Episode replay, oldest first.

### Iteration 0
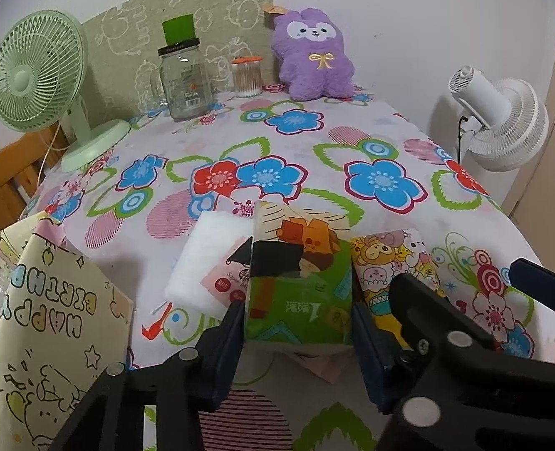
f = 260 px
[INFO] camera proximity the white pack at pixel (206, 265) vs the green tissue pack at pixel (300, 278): the green tissue pack
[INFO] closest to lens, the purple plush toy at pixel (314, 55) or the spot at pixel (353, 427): the spot at pixel (353, 427)

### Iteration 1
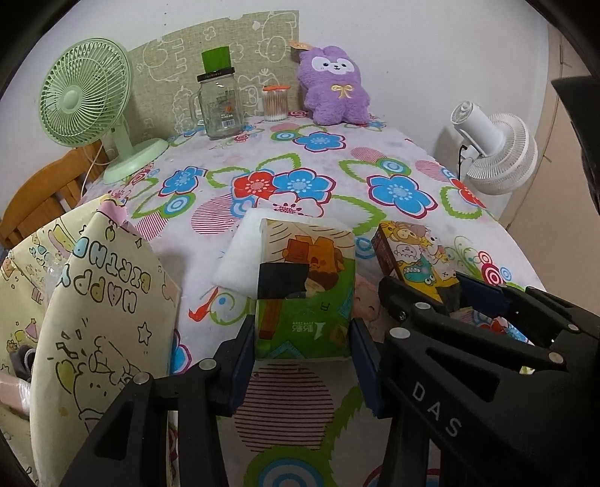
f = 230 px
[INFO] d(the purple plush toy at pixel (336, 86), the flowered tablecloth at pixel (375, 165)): 22.2cm
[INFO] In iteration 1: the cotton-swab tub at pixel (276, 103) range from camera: 39.5cm
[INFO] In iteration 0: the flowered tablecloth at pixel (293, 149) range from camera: 28.0cm
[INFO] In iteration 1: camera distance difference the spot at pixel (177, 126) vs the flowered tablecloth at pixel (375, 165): 16.7cm
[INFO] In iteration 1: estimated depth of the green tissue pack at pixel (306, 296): 10.9cm
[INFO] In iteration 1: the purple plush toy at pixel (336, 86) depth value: 34.5cm
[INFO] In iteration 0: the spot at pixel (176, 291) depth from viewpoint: 14.3cm
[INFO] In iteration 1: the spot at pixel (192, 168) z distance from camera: 30.2cm
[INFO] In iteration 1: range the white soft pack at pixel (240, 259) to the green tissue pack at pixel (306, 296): 6.2cm
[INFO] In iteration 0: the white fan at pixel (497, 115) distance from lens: 39.5cm
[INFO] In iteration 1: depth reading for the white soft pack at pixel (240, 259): 15.0cm
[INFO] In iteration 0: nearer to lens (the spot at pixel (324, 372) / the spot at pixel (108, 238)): the spot at pixel (324, 372)
